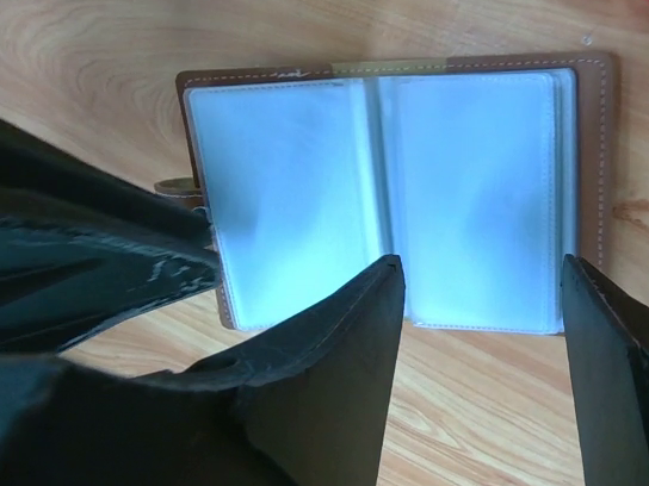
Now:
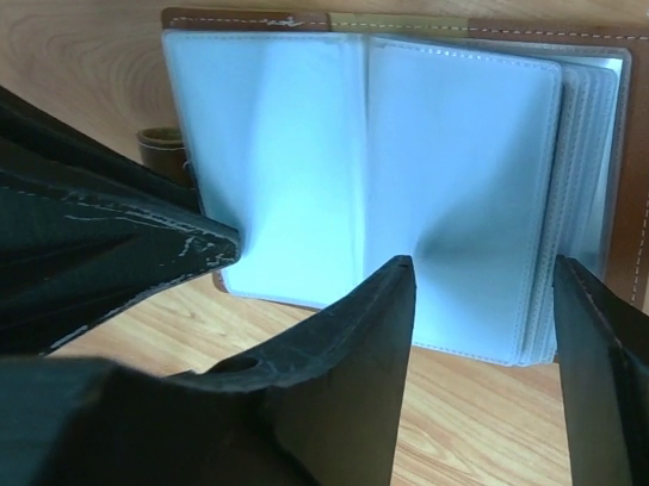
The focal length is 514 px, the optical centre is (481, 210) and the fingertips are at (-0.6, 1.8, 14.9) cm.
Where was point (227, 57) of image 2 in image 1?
[241, 107]
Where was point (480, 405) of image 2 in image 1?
[465, 383]
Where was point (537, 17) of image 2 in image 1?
[498, 48]
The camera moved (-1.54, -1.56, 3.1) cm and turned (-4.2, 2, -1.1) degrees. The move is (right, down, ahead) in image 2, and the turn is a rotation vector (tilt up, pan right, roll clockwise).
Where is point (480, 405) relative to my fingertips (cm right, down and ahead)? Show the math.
Same point in image 1: (465, 383)
Lens distortion: small
With the camera's turn undone = (465, 383) rotated by (4.2, -2, 1.1) degrees = (445, 342)
Disparity in y = 342 − 405 = -63 px
Pixels from centre = 342 − 210 = 132 px
Depth = (focal length × move down − pixels from centre × move ahead) / disparity = (514 × (-1.56) − 132 × 3.1) / (-63) = (-801.84 − 409.2) / (-63) = -1211.04 / (-63) = 19.2 cm
Right of the camera = (x − centre x) × depth / focal length = (480 − 481) × 19.2 / 514 = 0.0 cm
Down from the camera = (y − centre y) × depth / focal length = (405 − 210) × 19.2 / 514 = 7.3 cm
From the fingertips = (right, down, depth) − fingertips = (0.0, 7.3, 19.2) − (-0.6, 1.8, 14.9) = (0.6, 5.5, 4.3) cm
Is that point where the fingertips would close? no
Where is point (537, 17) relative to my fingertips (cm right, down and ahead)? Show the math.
Same point in image 1: (498, 48)
Lens distortion: small
With the camera's turn undone = (498, 48) rotated by (4.2, -2, 1.1) degrees = (484, 6)
Disparity in x = 484 − 537 = -53 px
Pixels from centre = 484 − 481 = 3 px
Depth = (focal length × move right − pixels from centre × move ahead) / disparity = (514 × (-1.54) − 3 × 3.1) / (-53) = (-791.56 − 9.3) / (-53) = -800.86 / (-53) = 15.1 cm
Right of the camera = (x − centre x) × depth / focal length = (537 − 481) × 15.1 / 514 = 1.6 cm
Down from the camera = (y − centre y) × depth / focal length = (17 − 210) × 15.1 / 514 = -5.7 cm
From the fingertips = (right, down, depth) − fingertips = (1.6, -5.7, 15.1) − (-0.6, 1.8, 14.9) = (2.2, -7.5, 0.2) cm
Is that point where the fingertips would close? no
